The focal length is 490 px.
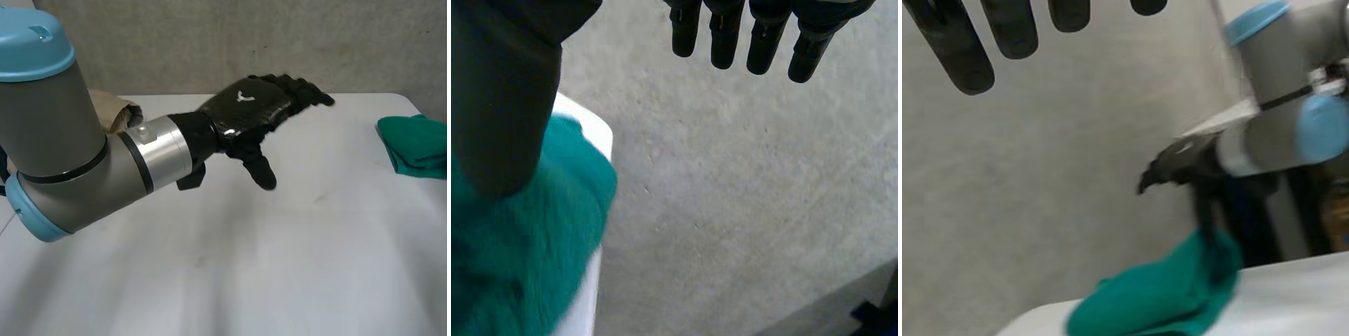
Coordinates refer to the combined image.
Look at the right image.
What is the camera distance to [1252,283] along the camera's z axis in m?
0.659

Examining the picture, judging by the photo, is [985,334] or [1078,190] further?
[1078,190]

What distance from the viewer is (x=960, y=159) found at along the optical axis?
2.967 feet

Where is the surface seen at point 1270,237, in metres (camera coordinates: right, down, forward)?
(0.575, 0.275, 1.875)

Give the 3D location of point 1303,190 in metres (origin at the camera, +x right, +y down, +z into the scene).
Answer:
(0.677, 0.084, 1.796)

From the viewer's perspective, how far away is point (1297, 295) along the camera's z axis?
578mm

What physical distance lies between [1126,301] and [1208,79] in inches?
70.49

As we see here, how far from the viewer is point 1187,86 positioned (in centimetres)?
200.3

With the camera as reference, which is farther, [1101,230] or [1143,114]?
[1143,114]

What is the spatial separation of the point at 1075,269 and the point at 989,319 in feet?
0.908

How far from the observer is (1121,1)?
1657 mm

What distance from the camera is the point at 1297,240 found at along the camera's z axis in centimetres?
166.4

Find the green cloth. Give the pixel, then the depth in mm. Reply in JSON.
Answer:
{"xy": [1156, 296], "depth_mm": 594}

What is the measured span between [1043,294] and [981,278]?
0.161 m

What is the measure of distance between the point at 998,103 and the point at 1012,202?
209mm

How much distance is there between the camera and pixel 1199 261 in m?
0.632

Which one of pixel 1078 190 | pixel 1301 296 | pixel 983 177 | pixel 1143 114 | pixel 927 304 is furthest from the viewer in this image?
pixel 1143 114

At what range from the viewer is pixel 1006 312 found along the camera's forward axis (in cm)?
89.4
